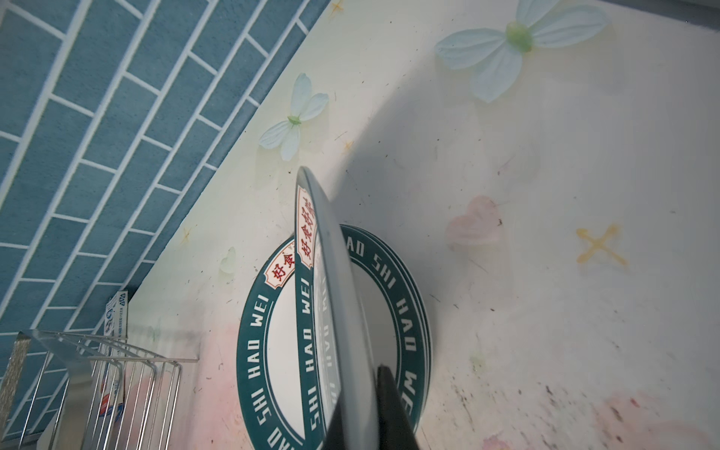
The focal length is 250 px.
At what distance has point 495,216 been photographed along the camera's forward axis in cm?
17.5

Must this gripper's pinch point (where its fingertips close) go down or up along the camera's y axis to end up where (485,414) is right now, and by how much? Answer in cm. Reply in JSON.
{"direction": "down", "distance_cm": 5.2}

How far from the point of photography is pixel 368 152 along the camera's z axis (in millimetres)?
246

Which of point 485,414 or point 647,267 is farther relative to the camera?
point 485,414

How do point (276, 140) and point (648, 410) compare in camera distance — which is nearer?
point (648, 410)

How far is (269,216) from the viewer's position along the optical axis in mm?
305

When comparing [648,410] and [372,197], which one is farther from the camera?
[372,197]

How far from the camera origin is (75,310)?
45.5 cm

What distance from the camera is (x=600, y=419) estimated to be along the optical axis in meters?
0.129

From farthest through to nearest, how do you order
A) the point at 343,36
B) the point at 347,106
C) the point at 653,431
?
the point at 343,36, the point at 347,106, the point at 653,431

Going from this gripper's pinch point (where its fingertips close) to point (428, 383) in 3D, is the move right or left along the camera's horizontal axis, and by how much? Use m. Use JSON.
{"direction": "right", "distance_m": 0.038}

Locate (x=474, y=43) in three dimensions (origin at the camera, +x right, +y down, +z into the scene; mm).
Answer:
(91, -150, 212)

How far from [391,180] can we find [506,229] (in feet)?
0.325

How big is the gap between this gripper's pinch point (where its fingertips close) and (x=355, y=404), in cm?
2.9

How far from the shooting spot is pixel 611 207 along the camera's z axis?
145 mm

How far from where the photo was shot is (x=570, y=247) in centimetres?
15.0

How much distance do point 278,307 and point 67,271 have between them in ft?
1.411

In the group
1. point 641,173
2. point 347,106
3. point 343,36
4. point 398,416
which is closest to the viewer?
point 398,416

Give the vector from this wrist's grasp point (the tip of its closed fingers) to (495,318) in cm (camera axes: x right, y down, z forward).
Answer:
(8.4, -0.1, 6.8)

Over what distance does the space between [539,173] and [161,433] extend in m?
0.494

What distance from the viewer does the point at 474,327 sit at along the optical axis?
16.7 centimetres

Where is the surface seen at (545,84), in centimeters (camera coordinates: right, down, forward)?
(12.5, -9.9, 17.7)

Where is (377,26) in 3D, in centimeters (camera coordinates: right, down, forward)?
(1.3, -21.4, 27.8)

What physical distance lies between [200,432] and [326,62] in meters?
0.432

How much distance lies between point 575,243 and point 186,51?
17.50 inches

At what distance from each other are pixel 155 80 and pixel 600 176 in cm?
46.2

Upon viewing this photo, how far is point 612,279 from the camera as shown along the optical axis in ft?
0.453
